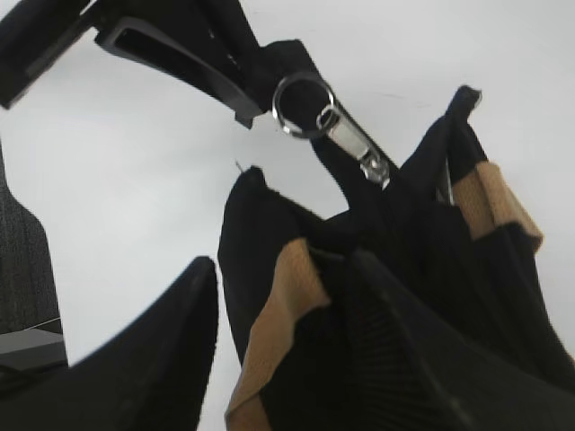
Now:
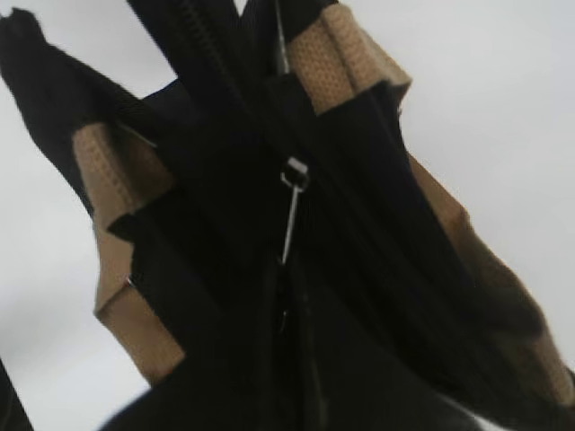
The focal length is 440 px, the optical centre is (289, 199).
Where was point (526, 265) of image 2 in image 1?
out of view
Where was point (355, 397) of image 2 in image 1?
on the gripper
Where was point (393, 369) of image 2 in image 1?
on the gripper
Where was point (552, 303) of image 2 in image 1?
out of view
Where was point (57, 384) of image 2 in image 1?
out of view
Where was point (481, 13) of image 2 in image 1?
[527, 143]
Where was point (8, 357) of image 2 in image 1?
out of view
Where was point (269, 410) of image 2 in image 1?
on the gripper
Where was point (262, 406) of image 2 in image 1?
on the gripper
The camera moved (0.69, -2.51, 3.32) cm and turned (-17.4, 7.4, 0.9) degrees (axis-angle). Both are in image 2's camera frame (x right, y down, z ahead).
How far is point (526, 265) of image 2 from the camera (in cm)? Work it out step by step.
Same point in image 1: out of view, so can't triangulate
Estimated depth ≈ 33.4 cm
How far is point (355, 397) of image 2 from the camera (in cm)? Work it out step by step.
Same point in image 1: it moves with the camera, so can't triangulate
Estimated depth ≈ 6.1 cm
